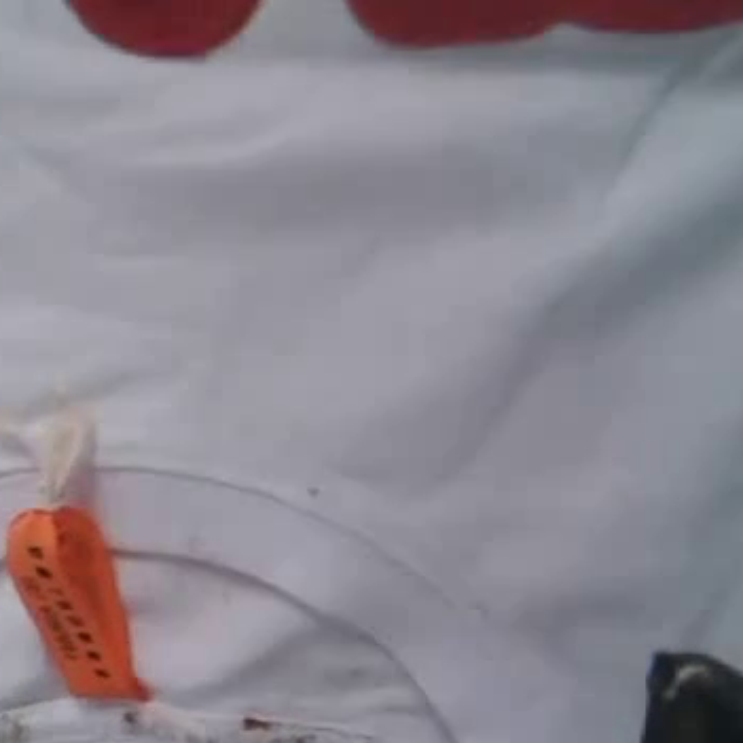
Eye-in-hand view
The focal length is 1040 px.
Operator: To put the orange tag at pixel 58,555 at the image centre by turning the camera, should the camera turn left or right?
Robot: left
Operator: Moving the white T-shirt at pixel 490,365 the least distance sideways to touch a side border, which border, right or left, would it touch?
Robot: right
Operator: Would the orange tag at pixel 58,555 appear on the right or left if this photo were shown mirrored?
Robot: right
